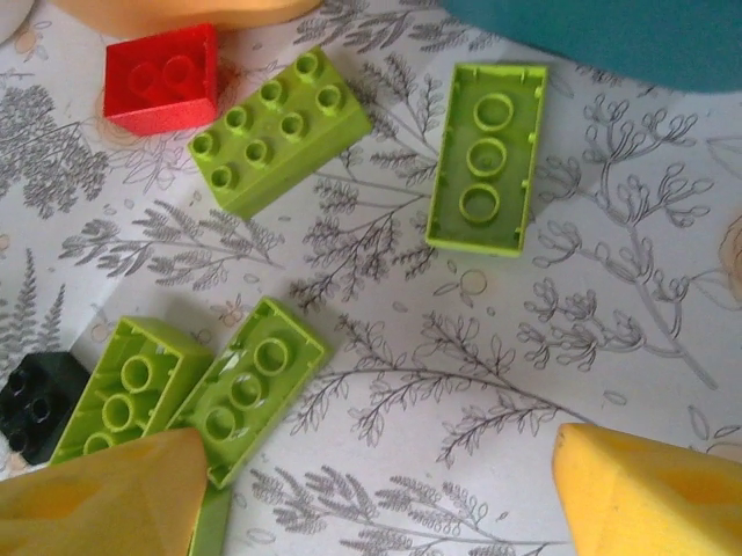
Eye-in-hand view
Input: Move the end effector until it points at the lime-green lego at (480, 203) — how far in each direction, sideways and vertical (centimeters)? Format: JSON Use signs: + is right and up.
Output: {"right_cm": 3.5, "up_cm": 3.0}
Input: How far does the hand need to go straight ahead to be even with the lime-green lego at (480, 203) (centimeters)? Format: JSON
Output: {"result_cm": 8.0}
Input: How far does the arm still need to advance before the fingertips are even with the lime-green brick at (153, 364) (centimeters)? Format: JSON
Output: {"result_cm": 6.6}
Input: Please say whether the lime-green brick at (153, 364) lies to the right of the robot's hand. Format: JSON
Output: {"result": false}
